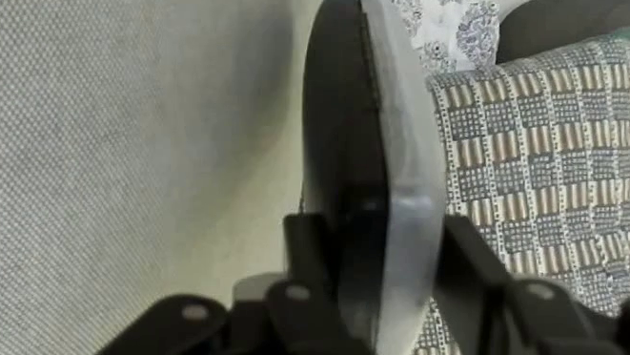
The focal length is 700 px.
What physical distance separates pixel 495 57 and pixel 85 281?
32.39 inches

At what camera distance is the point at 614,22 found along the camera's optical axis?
2.948 ft

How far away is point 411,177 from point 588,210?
701mm

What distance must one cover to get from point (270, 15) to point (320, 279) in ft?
0.474

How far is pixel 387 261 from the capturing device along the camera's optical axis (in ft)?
0.506

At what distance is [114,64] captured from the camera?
176mm

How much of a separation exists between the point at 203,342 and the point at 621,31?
2.844ft

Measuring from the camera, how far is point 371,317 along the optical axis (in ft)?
0.526

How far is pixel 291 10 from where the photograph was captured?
0.271m

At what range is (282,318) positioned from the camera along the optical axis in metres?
0.118

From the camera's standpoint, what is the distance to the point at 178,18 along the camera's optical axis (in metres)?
0.197

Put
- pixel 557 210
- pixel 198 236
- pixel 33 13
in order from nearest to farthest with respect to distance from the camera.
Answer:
pixel 33 13 < pixel 198 236 < pixel 557 210

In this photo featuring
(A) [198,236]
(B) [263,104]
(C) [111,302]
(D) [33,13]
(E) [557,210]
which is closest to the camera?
(D) [33,13]

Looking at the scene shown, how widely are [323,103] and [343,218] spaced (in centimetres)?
4.2

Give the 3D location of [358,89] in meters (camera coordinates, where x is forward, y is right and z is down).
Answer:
(0.176, 0.011, -0.022)

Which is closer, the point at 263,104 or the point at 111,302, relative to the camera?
the point at 111,302

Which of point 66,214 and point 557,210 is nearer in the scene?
point 66,214

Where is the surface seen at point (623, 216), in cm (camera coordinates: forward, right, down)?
(81.4, 34.1, 4.3)

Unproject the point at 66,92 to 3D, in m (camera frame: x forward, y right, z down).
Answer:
(0.164, -0.060, -0.021)

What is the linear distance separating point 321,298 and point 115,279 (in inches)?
3.67

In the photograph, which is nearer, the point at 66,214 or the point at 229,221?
the point at 66,214

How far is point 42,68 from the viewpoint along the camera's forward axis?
0.157 meters

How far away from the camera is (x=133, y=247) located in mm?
200
